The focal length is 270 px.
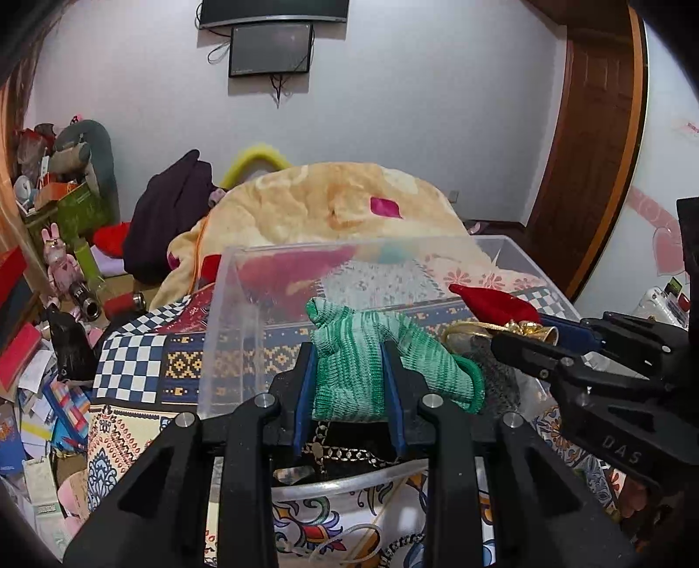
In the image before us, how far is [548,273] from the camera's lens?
69.88 inches

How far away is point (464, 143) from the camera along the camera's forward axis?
1.483m

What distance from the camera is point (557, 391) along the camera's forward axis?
7.9 cm

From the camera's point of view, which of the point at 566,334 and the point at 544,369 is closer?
the point at 544,369

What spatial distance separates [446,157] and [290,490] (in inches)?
71.81

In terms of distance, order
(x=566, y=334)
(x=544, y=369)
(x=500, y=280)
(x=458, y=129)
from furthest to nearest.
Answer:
(x=458, y=129), (x=500, y=280), (x=566, y=334), (x=544, y=369)

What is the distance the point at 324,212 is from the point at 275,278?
48.5 cm

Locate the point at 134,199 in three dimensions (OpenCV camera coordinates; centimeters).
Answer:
(-127.2, -48.6, 115.4)

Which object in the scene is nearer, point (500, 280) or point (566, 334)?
point (566, 334)

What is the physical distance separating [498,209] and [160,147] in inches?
94.99

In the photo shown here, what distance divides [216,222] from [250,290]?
0.490 metres

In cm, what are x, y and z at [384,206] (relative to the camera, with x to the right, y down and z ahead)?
(9.2, -19.7, 68.3)

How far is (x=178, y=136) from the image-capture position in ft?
3.437

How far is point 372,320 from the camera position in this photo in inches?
5.23

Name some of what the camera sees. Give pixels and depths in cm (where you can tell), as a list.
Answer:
- clear plastic bin (227, 315)
- green knitted glove (371, 367): 11.5 cm
- wooden door (594, 144)
- chain (345, 455)
- bundled yellow blanket (332, 201): 66.7 cm
- dark garment (171, 214): 57.5 cm

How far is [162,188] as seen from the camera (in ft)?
2.015

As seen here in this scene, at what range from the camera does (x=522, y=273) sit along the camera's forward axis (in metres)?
0.211

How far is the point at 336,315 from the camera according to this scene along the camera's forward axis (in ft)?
0.466
